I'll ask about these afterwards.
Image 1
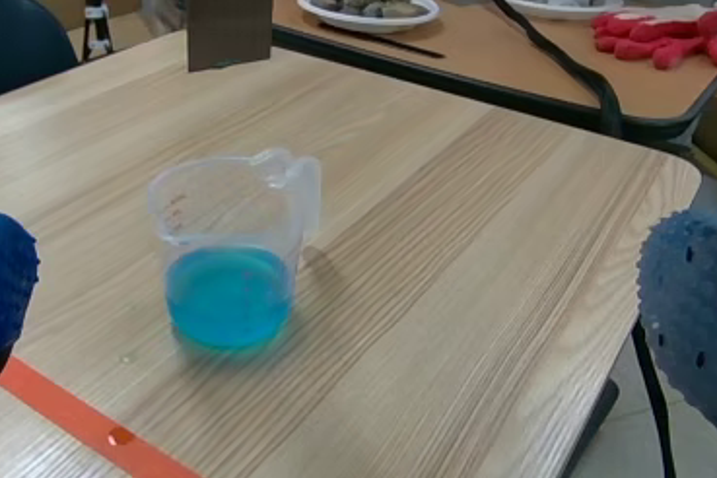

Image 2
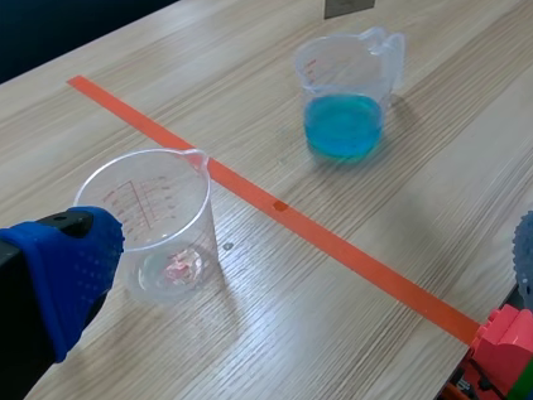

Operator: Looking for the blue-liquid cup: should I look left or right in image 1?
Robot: left
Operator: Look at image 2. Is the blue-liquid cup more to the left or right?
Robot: right
